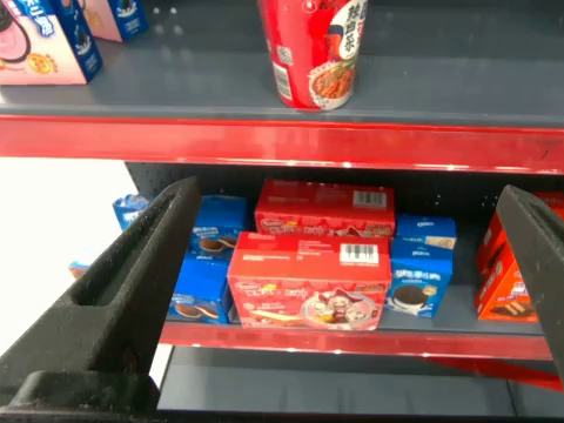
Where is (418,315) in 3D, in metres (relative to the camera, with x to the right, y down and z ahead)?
(0.224, 0.171, 0.613)

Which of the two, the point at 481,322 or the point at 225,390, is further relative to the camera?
the point at 225,390

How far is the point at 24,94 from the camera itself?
39.5 cm

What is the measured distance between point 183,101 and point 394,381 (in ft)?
2.64

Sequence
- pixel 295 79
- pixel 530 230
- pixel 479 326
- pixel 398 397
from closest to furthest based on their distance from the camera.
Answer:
pixel 530 230 < pixel 295 79 < pixel 479 326 < pixel 398 397

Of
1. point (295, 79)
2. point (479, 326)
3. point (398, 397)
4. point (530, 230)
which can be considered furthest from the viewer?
point (398, 397)

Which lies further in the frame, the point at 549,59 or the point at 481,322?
the point at 481,322

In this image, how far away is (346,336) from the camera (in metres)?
0.61

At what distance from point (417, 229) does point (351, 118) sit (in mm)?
310

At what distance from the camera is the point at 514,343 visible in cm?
59.5

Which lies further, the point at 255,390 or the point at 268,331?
the point at 255,390

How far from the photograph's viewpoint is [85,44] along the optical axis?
0.40 m

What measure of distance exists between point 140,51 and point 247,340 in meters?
0.44

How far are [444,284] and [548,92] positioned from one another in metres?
0.31

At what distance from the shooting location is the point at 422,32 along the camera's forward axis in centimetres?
43.7

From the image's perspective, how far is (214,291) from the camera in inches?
23.48

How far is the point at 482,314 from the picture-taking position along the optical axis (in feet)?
1.96

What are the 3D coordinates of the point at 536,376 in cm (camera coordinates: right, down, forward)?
(56.9, 37.0, 80.5)

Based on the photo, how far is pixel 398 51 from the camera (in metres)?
0.41

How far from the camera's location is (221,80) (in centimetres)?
39.2

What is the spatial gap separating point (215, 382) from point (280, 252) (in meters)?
0.53

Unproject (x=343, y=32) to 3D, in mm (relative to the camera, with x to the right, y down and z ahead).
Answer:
(48, -138, 296)

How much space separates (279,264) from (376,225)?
6.49 inches
